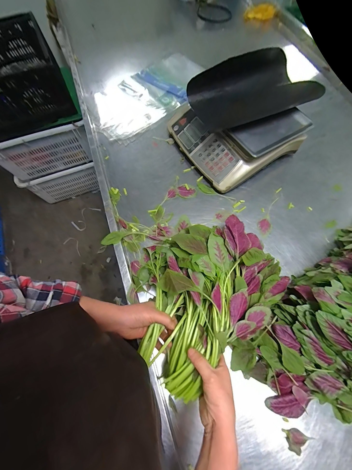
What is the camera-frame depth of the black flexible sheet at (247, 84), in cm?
60.0
